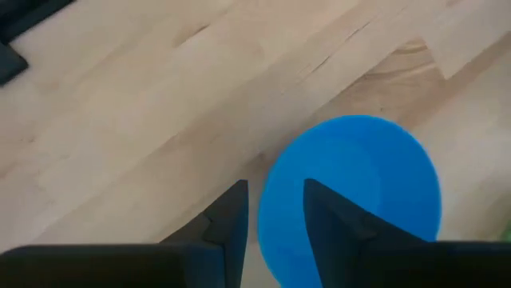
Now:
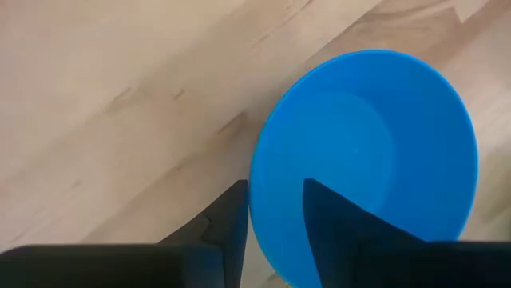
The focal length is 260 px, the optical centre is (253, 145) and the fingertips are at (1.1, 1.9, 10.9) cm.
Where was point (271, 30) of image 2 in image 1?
[286, 89]
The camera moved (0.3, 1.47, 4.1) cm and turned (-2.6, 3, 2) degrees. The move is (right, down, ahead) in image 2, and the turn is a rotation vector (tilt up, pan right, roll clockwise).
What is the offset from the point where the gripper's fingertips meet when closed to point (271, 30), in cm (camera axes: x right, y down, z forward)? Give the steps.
Same point in image 1: (286, 89)
Lens distortion: small
Without the rotation = (286, 89) rotated by (2.6, -3, -2) degrees = (270, 76)
Disparity in y = 76 - 30 = 46 px
Pixels from centre = 76 - 145 = -69 px
Depth = (focal length × move down - pixels from centre × move ahead) / disparity = (260 × 1.47 - (-69) × 4.1) / 46 = (382.2 - (-282.9)) / 46 = 665.1 / 46 = 14.5 cm
Right of the camera = (x - centre x) × depth / focal length = (271 - 253) × 14.5 / 260 = 1.0 cm
Down from the camera = (y - centre y) × depth / focal length = (30 - 145) × 14.5 / 260 = -6.4 cm
From the fingertips = (right, down, depth) - fingertips = (1.0, -6.4, 14.5) - (1.1, 1.9, 10.9) = (-0.1, -8.3, 3.6) cm
Would the fingertips close on that exact spot? no
